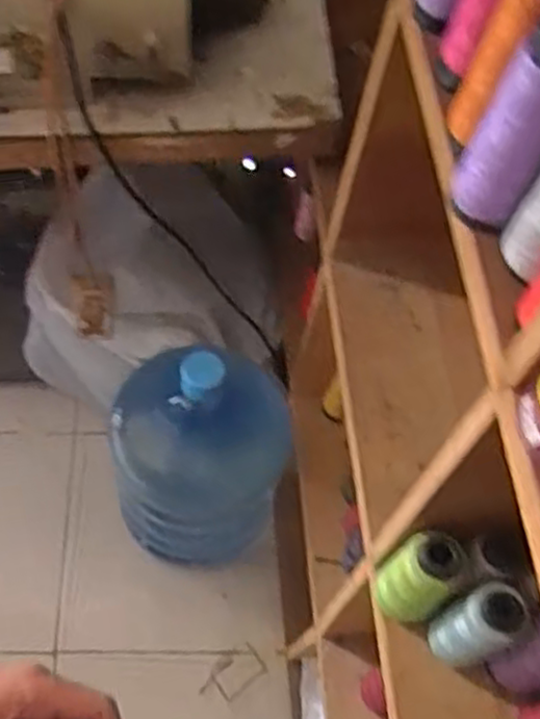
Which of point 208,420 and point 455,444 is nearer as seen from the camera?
point 455,444

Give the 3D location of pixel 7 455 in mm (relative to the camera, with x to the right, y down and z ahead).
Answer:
(-485, 177, 1380)

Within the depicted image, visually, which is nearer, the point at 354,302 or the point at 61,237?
the point at 354,302

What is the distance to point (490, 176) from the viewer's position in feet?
1.43

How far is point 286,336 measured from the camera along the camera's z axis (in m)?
1.25

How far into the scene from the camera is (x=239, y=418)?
107.2 centimetres

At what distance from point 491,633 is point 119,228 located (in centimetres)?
86.7

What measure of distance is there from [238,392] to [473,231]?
632mm

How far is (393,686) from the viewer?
2.103 feet

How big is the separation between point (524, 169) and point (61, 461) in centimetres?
112.5

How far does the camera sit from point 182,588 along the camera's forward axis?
4.227 feet

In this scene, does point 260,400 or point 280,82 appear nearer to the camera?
point 280,82

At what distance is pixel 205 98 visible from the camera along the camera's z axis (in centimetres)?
86.8

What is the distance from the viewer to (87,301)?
105.3cm

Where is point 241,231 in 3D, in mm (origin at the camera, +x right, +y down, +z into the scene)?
(-49, -217, 1323)

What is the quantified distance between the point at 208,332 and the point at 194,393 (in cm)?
30.4

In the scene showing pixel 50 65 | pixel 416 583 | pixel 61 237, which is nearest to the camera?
pixel 416 583

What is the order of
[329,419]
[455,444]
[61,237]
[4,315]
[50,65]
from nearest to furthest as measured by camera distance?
[455,444] < [50,65] < [329,419] < [61,237] < [4,315]

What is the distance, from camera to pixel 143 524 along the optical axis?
3.794ft

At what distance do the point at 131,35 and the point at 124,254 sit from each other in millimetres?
458

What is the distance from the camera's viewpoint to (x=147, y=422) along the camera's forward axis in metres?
1.10

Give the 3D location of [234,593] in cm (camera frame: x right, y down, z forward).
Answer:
(-6.0, 39.4, 127.5)

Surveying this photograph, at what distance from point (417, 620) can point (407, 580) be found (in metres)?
0.07
